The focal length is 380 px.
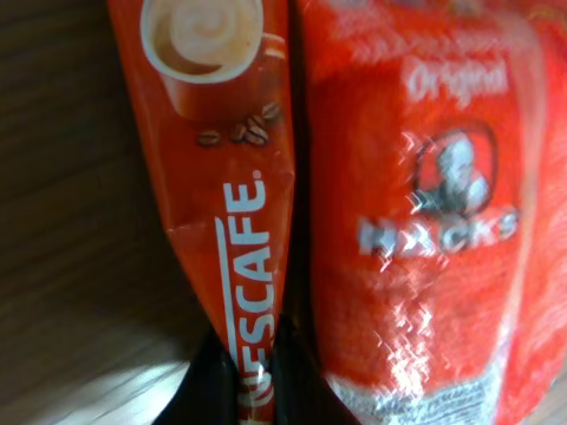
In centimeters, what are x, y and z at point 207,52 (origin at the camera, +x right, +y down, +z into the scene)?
(-1.3, -2.8, 6.6)

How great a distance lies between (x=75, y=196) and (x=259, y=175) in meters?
0.036

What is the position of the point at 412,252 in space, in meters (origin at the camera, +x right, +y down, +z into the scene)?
(0.029, 0.009, 0.091)

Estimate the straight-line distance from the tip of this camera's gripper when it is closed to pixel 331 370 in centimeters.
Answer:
2.4

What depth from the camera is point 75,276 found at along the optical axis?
0.074m

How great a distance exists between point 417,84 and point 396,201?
24 millimetres

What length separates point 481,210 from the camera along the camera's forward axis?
0.314 feet

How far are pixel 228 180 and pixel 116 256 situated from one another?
1.19 inches

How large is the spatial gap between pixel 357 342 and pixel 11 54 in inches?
3.69

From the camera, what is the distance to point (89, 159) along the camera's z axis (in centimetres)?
7.0

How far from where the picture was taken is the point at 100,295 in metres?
0.078

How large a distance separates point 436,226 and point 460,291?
0.020m

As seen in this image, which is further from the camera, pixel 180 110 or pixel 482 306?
pixel 482 306

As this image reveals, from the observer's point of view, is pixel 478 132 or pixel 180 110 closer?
pixel 180 110

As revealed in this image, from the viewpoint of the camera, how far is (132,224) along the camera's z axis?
78 mm

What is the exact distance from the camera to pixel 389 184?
0.279ft

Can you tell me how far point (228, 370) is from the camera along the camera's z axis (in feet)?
0.238

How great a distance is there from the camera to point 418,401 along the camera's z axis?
10.6cm

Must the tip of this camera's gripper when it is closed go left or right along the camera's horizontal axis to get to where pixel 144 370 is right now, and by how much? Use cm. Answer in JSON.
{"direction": "left", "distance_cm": 2.3}

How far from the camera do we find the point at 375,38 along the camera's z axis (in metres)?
0.078

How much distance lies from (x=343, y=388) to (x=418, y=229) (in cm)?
4.5

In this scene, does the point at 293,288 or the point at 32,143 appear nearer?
the point at 32,143

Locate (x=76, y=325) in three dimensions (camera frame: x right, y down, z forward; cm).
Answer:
(-4.4, 2.4, 7.7)

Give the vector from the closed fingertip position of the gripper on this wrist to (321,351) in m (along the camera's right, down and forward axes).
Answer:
(0.020, 0.002, 0.006)
